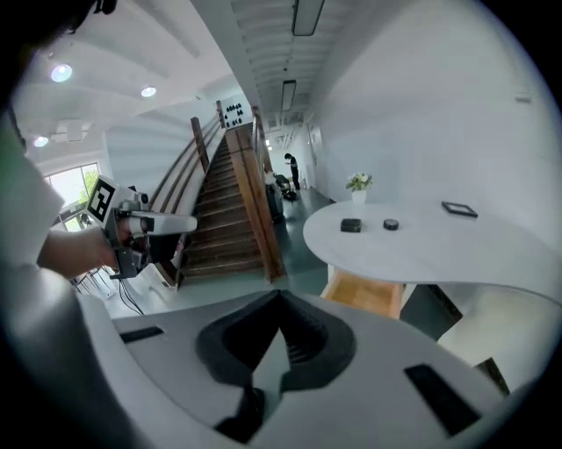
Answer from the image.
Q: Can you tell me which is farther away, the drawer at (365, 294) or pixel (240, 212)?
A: pixel (240, 212)
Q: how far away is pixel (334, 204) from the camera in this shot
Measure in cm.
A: 63.1 cm
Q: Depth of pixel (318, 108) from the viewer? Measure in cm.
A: 216.3 cm
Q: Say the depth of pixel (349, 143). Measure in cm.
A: 158.7 cm
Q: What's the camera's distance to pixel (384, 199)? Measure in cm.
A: 120.7 cm
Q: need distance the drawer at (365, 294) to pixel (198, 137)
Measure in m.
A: 3.658 m
